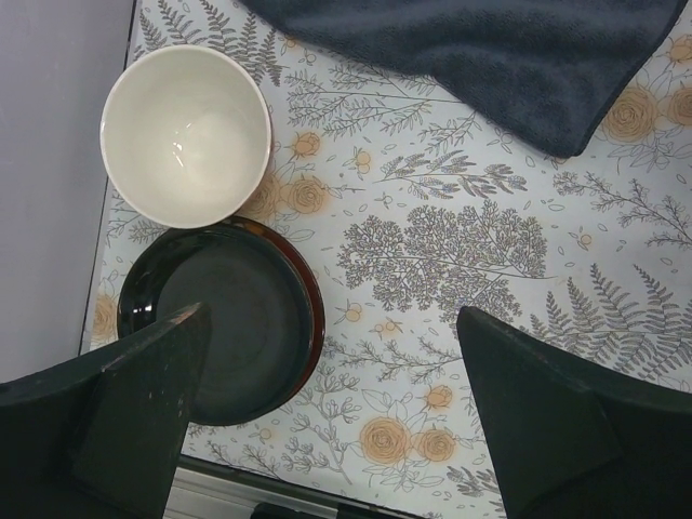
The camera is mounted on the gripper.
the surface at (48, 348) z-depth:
14.0 inches
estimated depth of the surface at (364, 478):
13.5 inches
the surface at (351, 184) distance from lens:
12.8 inches
